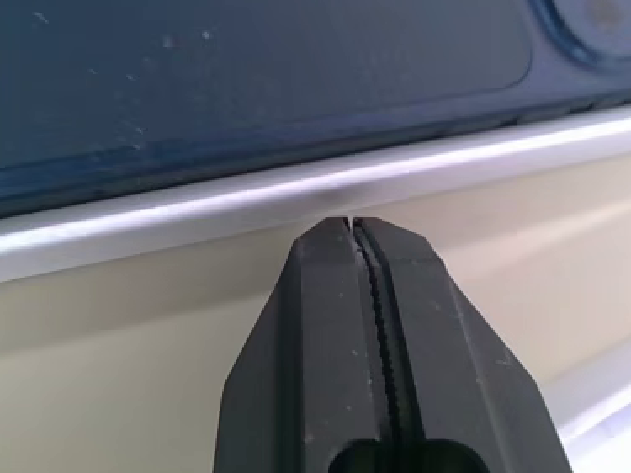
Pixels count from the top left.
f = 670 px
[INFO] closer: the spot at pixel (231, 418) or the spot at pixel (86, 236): the spot at pixel (231, 418)
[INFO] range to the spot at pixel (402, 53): 0.098 metres
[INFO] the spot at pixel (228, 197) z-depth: 0.090 metres
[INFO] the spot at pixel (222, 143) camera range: 0.086 metres
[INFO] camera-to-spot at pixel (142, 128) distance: 0.083 metres
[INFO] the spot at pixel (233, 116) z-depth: 0.087 metres
